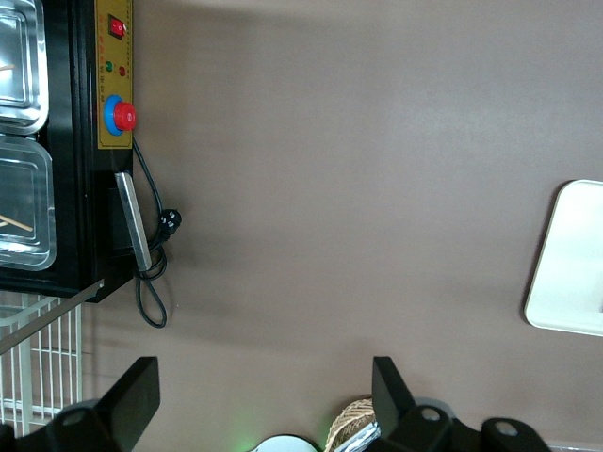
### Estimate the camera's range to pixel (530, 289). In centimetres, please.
61.1 cm

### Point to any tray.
(575, 265)

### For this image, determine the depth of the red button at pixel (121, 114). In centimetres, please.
51.6 cm

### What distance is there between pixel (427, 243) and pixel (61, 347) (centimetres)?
70.4 cm

